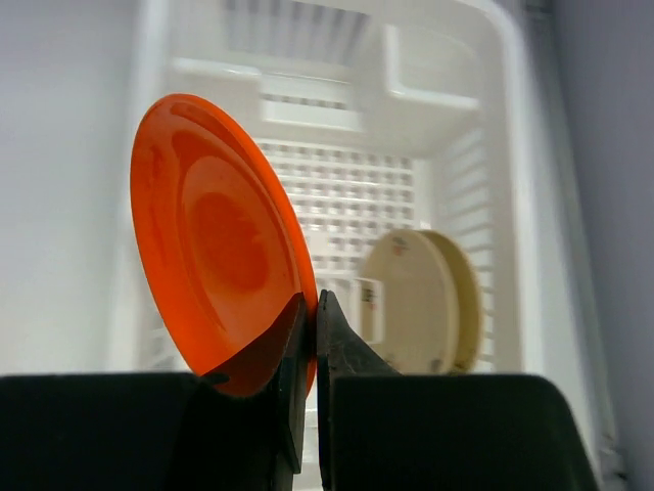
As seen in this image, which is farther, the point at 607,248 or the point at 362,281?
the point at 607,248

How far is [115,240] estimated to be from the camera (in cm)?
39.3

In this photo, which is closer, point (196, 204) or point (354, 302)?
point (196, 204)

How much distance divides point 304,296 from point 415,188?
35.1cm

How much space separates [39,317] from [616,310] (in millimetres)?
633

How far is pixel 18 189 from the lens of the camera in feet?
1.25

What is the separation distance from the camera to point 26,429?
3.1 cm

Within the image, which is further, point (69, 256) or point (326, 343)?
point (69, 256)

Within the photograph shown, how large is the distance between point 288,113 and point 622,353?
48.4cm

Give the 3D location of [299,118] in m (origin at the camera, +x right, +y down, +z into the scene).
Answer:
(-0.030, -0.132, 0.410)

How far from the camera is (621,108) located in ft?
1.57

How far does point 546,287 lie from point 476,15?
315 millimetres

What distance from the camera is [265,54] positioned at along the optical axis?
421 mm

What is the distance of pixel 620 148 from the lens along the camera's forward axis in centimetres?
48.1

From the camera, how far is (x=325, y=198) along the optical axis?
434 millimetres

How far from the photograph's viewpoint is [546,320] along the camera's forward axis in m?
0.48

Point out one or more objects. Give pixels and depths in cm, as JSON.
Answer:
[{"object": "beige plate", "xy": [419, 302], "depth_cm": 34.3}, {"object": "rack", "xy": [429, 82], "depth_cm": 39.3}]

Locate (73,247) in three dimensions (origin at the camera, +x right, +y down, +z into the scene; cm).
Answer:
(-24.6, -0.1, 38.4)
